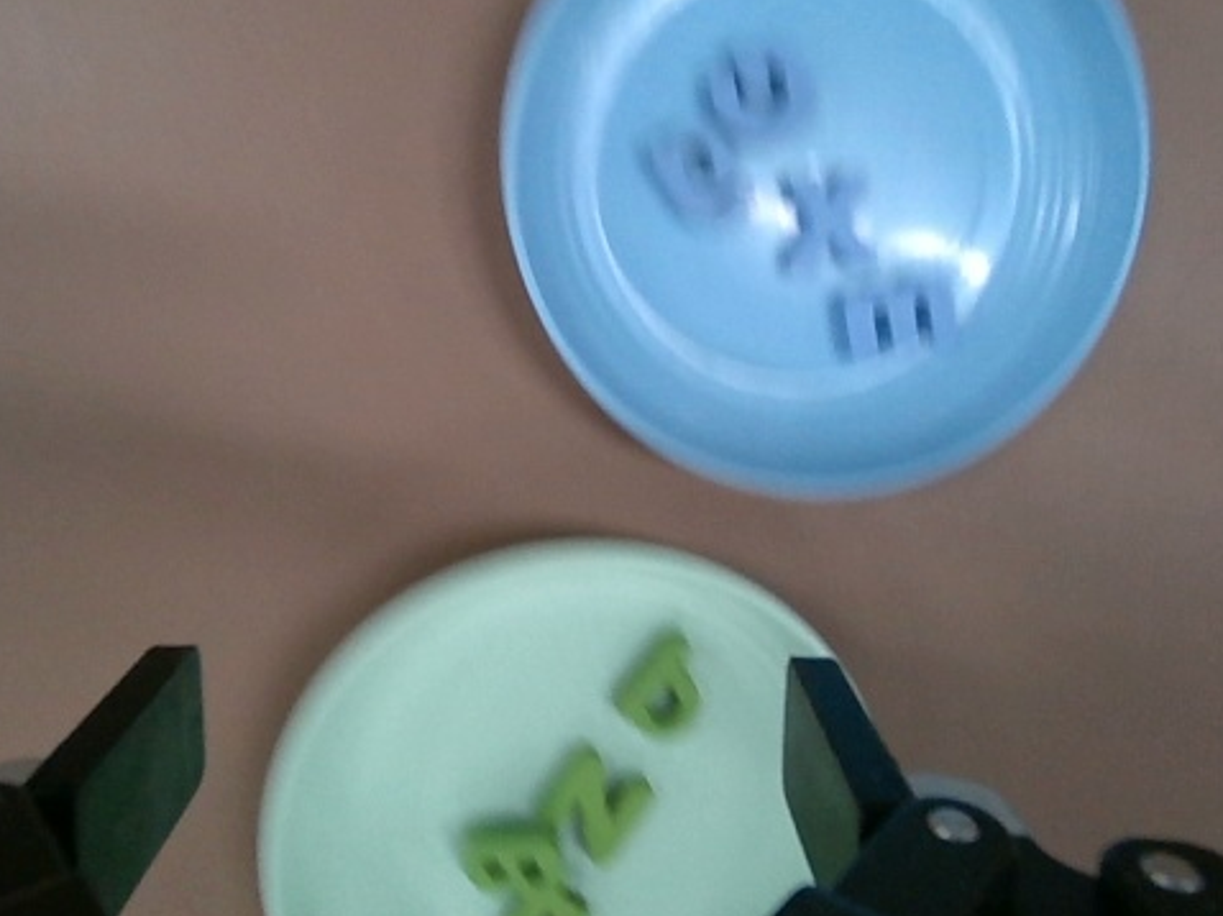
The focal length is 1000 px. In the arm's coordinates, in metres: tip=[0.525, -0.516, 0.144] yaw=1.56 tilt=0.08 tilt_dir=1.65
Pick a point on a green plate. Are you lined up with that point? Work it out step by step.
Green plate: pixel (426, 730)
Spot straight below the gripper: (488, 493)
Error right in the picture ≈ -0.021 m
Error up in the picture ≈ -0.074 m
Picture right, in the arm's axes = (cos(yaw), sin(yaw)) = (cos(1.56), sin(1.56)) = (0.011, 1.000)
Picture up, in the arm's axes = (-sin(yaw), cos(yaw)) = (-1.000, 0.011)
Move = error right × picture right + error up × picture up = -0.021 × (0.011, 1.000) + (-0.074) × (-1.000, 0.011) = (0.074, -0.022) m
Goal = tip + move = (0.525, -0.516) + (0.074, -0.022) = (0.599, -0.538) m
Length of the move = √(0.074² + (-0.022)²) = 0.077 m
Lined up (within 0.02 m)? 0.077 ≥ 0.02, so no
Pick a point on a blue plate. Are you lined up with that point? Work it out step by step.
Blue plate: pixel (1063, 34)
Spot straight below the gripper: (488, 493)
Error right in the picture ≈ 0.177 m
Error up in the picture ≈ 0.137 m
Picture right, in the arm's axes = (cos(yaw), sin(yaw)) = (cos(1.56), sin(1.56)) = (0.011, 1.000)
Picture up, in the arm's axes = (-sin(yaw), cos(yaw)) = (-1.000, 0.011)
Move = error right × picture right + error up × picture up = 0.177 × (0.011, 1.000) + 0.137 × (-1.000, 0.011) = (-0.135, 0.179) m
Goal = tip + move = (0.525, -0.516) + (-0.135, 0.179) = (0.390, -0.337) m
Length of the move = √((-0.135)² + 0.179²) = 0.224 m
Lined up (within 0.02 m)? 0.224 ≥ 0.02, so no
